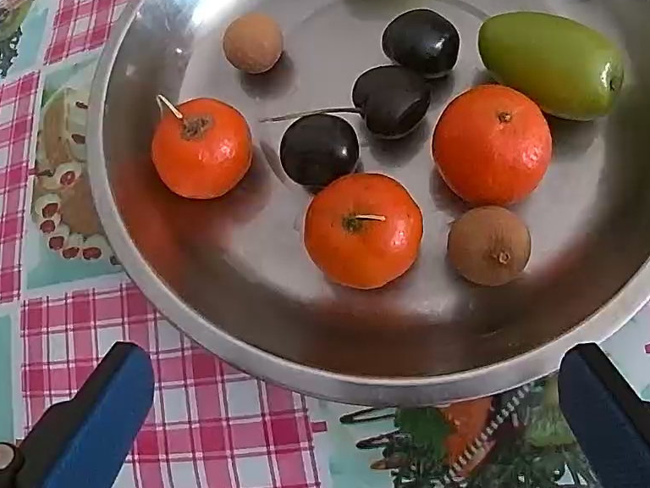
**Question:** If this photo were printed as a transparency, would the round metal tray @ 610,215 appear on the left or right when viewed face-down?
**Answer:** Left

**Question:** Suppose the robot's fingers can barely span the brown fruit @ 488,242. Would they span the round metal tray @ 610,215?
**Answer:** No

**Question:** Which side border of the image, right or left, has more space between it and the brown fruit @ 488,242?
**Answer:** Left

